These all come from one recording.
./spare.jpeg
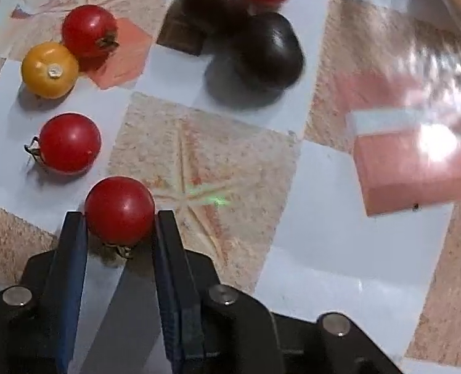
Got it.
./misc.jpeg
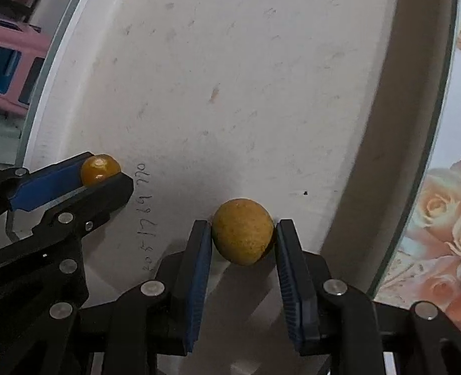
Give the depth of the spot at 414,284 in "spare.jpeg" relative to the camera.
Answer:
The spot at 414,284 in "spare.jpeg" sits 125 mm from the camera.
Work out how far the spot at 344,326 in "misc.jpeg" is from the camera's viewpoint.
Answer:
From the look of it, the spot at 344,326 in "misc.jpeg" is 64 mm from the camera.
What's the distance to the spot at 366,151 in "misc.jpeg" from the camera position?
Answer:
From the look of it, the spot at 366,151 in "misc.jpeg" is 117 mm from the camera.
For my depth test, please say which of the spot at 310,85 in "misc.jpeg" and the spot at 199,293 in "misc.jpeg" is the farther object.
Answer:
Depth comparison of the spot at 310,85 in "misc.jpeg" and the spot at 199,293 in "misc.jpeg": the farther is the spot at 310,85 in "misc.jpeg".
